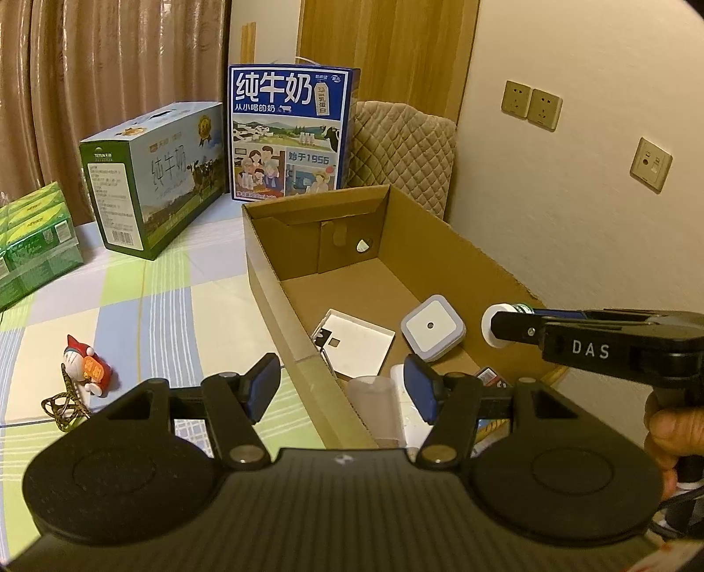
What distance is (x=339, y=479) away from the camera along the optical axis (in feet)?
0.17

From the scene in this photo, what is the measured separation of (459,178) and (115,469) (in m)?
1.01

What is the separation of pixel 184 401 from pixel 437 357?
31.6cm

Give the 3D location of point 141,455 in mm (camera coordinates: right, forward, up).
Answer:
(-42, 52, -37)

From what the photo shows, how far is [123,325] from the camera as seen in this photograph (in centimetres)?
35.9

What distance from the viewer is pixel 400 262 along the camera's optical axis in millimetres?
478

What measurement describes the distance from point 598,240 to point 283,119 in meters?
0.71

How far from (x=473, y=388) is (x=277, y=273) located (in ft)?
1.25

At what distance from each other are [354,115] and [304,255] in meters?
0.33

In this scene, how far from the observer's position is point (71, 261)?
1.342 ft

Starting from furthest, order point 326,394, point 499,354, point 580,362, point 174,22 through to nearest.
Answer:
point 174,22 → point 499,354 → point 326,394 → point 580,362

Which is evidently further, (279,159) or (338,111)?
(279,159)

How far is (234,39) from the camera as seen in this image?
3.060ft

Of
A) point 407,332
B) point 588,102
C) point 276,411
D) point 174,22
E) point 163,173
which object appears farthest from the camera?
point 174,22

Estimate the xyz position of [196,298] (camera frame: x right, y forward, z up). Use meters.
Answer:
(-0.200, 0.416, -0.027)

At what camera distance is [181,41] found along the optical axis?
0.95m

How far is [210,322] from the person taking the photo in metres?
0.39

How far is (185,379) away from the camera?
0.32 meters

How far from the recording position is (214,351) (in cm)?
35.4

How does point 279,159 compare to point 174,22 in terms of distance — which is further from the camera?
point 174,22

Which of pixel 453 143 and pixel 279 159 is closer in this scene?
pixel 279 159

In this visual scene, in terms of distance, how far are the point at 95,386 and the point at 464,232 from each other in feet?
3.17

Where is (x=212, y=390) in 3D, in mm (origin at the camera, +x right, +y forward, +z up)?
(-38, 87, -33)
